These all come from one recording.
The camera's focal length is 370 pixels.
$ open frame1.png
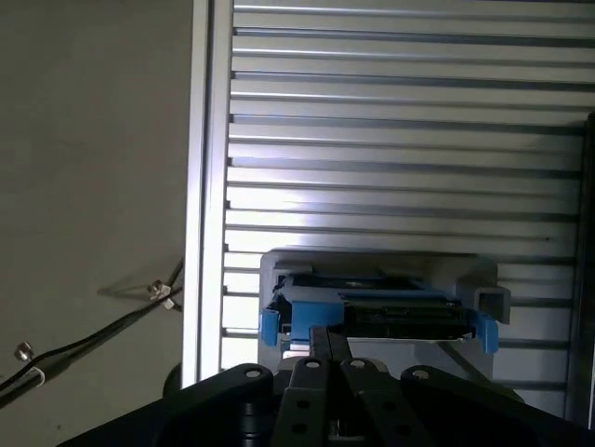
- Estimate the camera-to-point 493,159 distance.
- roughly 34.1 cm
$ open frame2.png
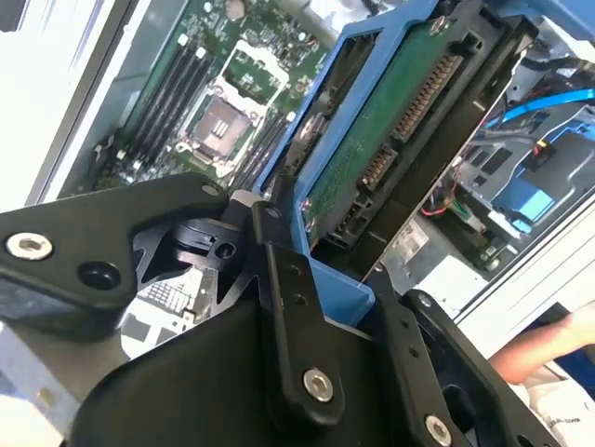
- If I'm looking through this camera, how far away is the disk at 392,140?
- roughly 11.3 cm
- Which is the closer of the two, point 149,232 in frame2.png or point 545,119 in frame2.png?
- point 149,232 in frame2.png
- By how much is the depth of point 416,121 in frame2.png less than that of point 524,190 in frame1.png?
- 23.0 cm
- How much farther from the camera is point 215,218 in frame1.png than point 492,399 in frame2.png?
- 25.3 cm
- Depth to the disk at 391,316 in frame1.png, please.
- roughly 19.5 cm
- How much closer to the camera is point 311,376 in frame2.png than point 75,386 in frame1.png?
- 108.7 cm
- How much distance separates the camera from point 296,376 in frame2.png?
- roughly 6.5 cm
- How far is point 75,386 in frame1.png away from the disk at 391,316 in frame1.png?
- roughly 129.8 cm
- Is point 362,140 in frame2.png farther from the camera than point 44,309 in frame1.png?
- no
